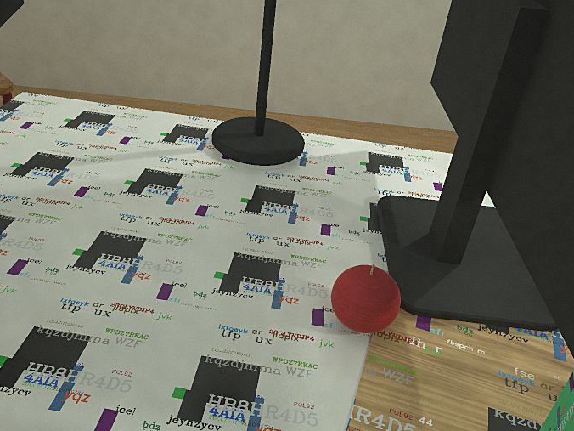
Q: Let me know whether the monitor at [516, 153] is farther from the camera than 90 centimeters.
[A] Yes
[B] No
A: [B]
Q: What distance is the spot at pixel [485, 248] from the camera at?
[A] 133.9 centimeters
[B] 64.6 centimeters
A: [B]
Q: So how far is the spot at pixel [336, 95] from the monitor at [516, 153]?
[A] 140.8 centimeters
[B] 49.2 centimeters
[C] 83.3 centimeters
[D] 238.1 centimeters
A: [D]
